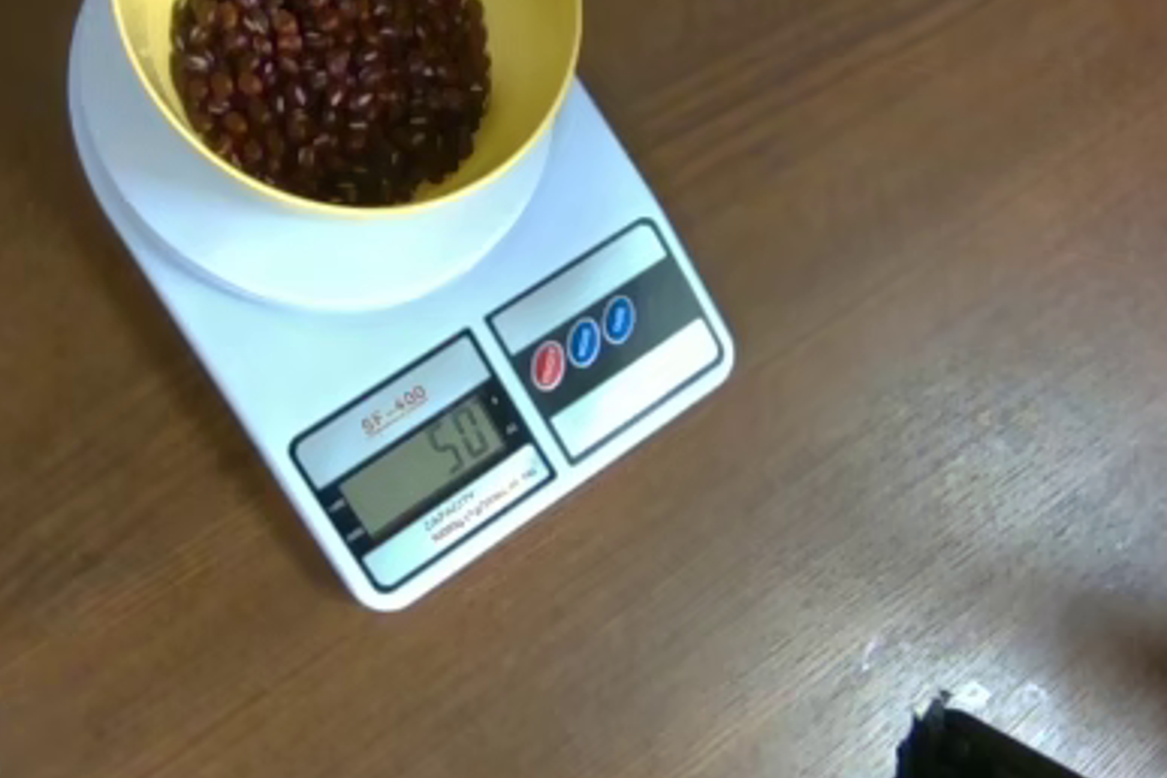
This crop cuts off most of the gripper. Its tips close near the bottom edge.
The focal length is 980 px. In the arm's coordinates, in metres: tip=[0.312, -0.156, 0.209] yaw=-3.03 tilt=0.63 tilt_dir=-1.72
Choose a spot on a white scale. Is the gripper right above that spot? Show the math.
White scale: at (532, 438)
Going straight down, the gripper lands at: (322, 615)
Gap right in the image: about 0.064 m
Gap up in the image: about 0.056 m
Image right, in the arm's axes = (cos(yaw), sin(yaw)) = (cos(-3.03), sin(-3.03)) = (-0.994, -0.111)
Image up, in the arm's axes = (-sin(yaw), cos(yaw)) = (0.111, -0.994)
Move = gap right * image right + gap up * image up = 0.064 * (-0.994, -0.111) + 0.056 * (0.111, -0.994) = (-0.057, -0.063) m
Target = tip + move = (0.312, -0.156) + (-0.057, -0.063) = (0.255, -0.219) m
Length of the move = sqrt((-0.057)^2 + (-0.063)^2) = 0.085 m
Lined up (within 0.02 m)? 0.085 >= 0.02, so no
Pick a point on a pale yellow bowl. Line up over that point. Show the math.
Pale yellow bowl: at (529, 1)
Going straight down, the gripper lands at: (322, 615)
Gap right in the image: about 0.049 m
Gap up in the image: about 0.175 m
Image right, in the arm's axes = (cos(yaw), sin(yaw)) = (cos(-3.03), sin(-3.03)) = (-0.994, -0.111)
Image up, in the arm's axes = (-sin(yaw), cos(yaw)) = (0.111, -0.994)
Move = gap right * image right + gap up * image up = 0.049 * (-0.994, -0.111) + 0.175 * (0.111, -0.994) = (-0.029, -0.179) m
Target = tip + move = (0.312, -0.156) + (-0.029, -0.179) = (0.283, -0.335) m
Length of the move = sqrt((-0.029)^2 + (-0.179)^2) = 0.181 m
Lined up before the move (within 0.02 m)? 0.181 >= 0.02, so no
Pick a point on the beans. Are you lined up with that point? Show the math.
Beans: at (330, 49)
Going straight down, the gripper lands at: (322, 615)
Gap right in the image: about -0.006 m
Gap up in the image: about 0.160 m
Image right, in the arm's axes = (cos(yaw), sin(yaw)) = (cos(-3.03), sin(-3.03)) = (-0.994, -0.111)
Image up, in the arm's axes = (-sin(yaw), cos(yaw)) = (0.111, -0.994)
Move = gap right * image right + gap up * image up = -0.006 * (-0.994, -0.111) + 0.160 * (0.111, -0.994) = (0.024, -0.158) m
Target = tip + move = (0.312, -0.156) + (0.024, -0.158) = (0.336, -0.314) m
Length of the move = sqrt(0.024^2 + (-0.158)^2) = 0.160 m
Lined up (within 0.02 m)? 0.160 >= 0.02, so no
